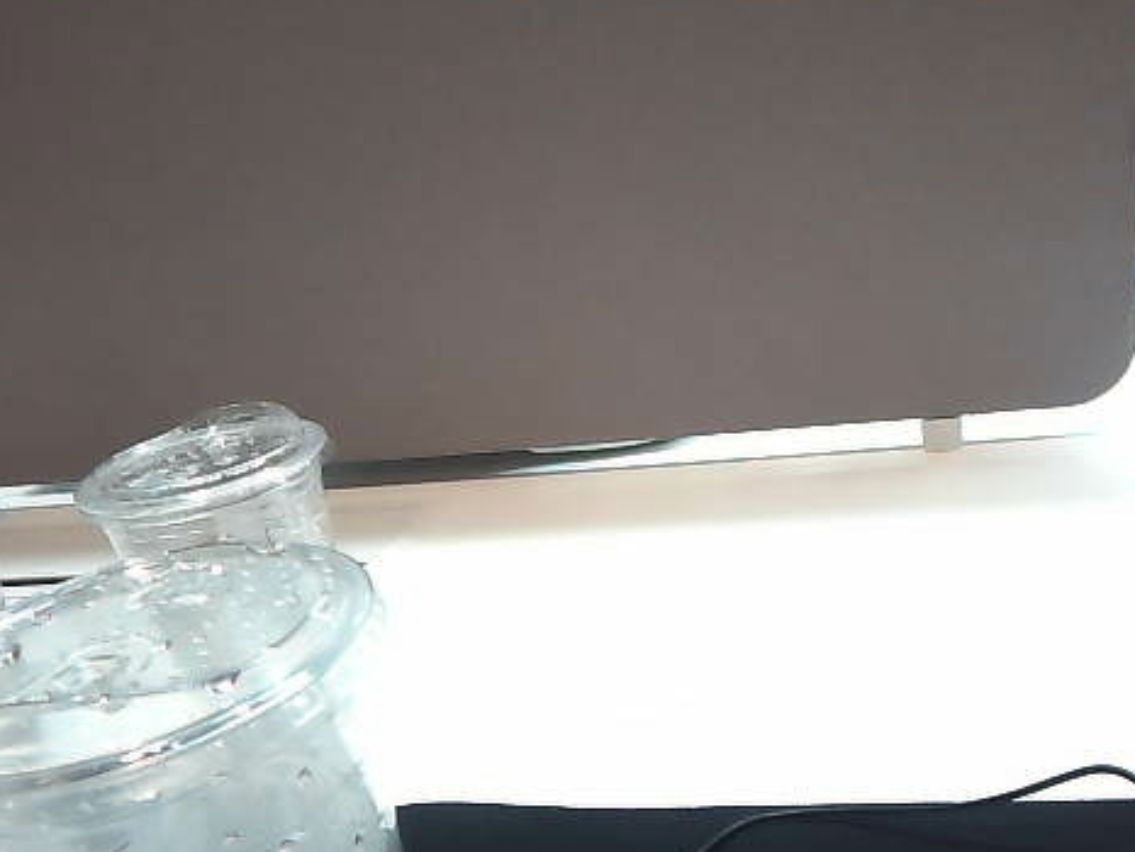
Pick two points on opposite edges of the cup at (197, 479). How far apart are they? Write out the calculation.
Actual size ≈ 9.2 cm
Endpoints: (80, 486), (321, 472)
Size in pixels = sqrt((321 - 80)^2 + (486 - 472)^2) = 241 px
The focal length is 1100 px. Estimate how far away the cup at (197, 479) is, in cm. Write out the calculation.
Depth = focal length * actual size / size in pixels = 1100 * 9.2 / 241 = 42.0 cm
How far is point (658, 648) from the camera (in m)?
0.486
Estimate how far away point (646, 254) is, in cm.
61.3
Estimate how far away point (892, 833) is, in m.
0.347
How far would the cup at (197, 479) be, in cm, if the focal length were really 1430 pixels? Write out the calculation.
Depth = focal length * actual size / size in pixels = 1430 * 9.2 / 241 = 54.6 cm
